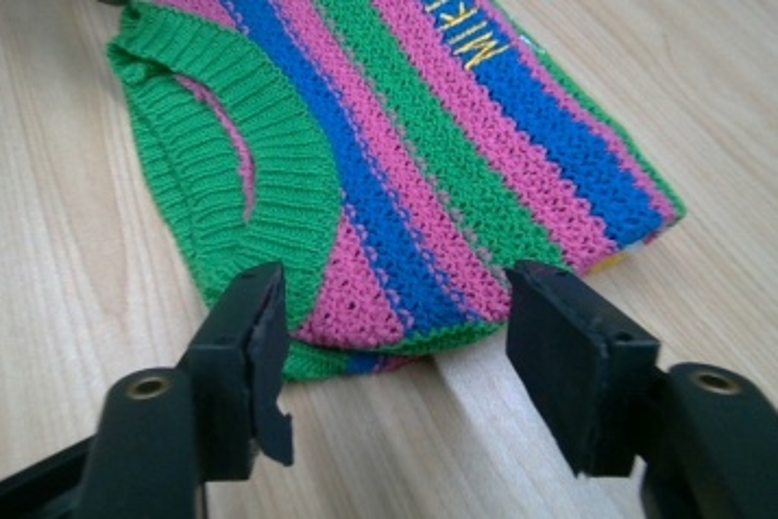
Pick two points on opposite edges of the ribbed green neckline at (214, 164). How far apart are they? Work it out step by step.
Actual size ≈ 5.2 cm
Endpoints: (153, 195), (312, 117)
Apparent size = √((312 − 153)² + (195 − 117)²) = 177 px
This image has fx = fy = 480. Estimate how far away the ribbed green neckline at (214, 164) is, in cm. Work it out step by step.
Distance = focal length × actual size / apparent size = 480 × 5.2 / 177 = 14.1 cm
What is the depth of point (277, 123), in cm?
14.1
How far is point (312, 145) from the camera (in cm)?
13.5
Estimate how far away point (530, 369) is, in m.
0.089
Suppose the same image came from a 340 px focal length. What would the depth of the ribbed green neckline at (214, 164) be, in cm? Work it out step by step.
Distance = focal length × actual size / apparent size = 340 × 5.2 / 177 = 10.0 cm
